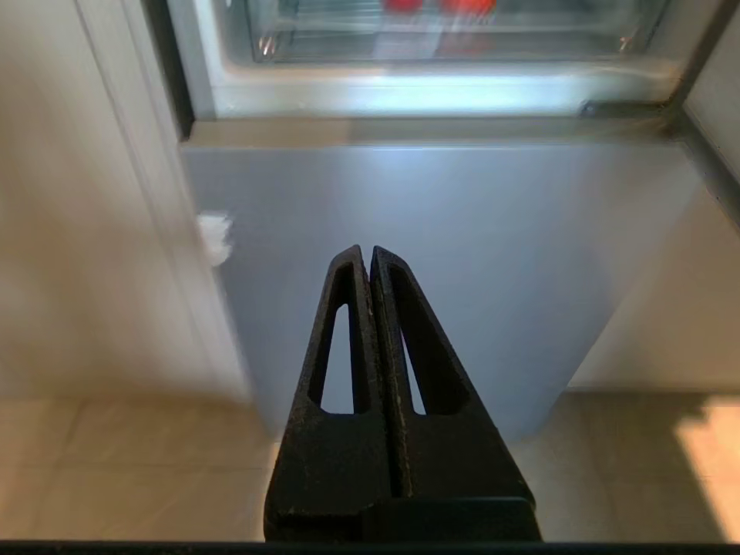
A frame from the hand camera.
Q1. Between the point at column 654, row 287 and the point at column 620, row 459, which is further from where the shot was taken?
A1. the point at column 620, row 459

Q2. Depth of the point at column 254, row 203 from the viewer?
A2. about 62.3 centimeters

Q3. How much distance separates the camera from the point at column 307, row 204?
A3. about 63.0 centimeters

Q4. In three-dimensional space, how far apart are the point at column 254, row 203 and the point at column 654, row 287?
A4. about 71.3 centimeters

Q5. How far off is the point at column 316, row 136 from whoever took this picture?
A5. about 58.0 centimeters

